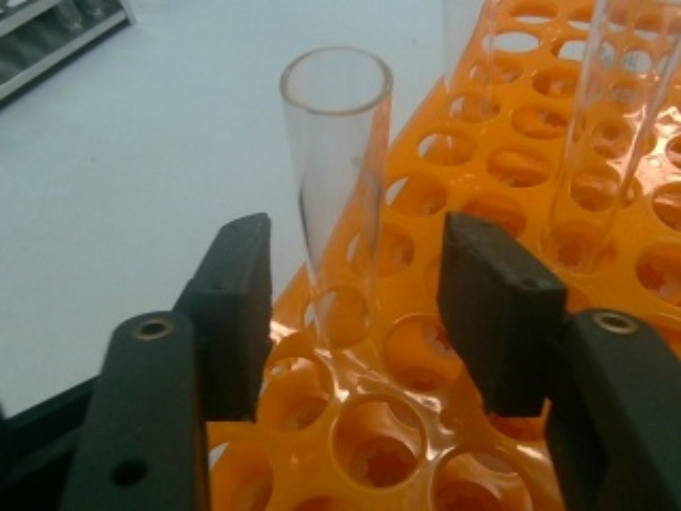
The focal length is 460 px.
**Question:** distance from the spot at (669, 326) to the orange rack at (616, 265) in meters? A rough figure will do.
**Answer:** 0.02 meters

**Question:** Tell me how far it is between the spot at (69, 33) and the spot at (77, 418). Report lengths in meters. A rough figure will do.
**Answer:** 0.34 meters

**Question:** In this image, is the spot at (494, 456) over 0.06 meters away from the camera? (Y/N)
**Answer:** Y

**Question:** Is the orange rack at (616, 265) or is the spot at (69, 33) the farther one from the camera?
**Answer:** the spot at (69, 33)

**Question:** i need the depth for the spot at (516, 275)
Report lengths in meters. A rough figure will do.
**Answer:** 0.07 meters

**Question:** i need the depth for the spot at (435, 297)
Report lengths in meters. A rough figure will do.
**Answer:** 0.12 meters

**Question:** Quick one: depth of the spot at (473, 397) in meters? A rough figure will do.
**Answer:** 0.10 meters

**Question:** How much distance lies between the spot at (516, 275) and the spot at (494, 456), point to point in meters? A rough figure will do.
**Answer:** 0.04 meters

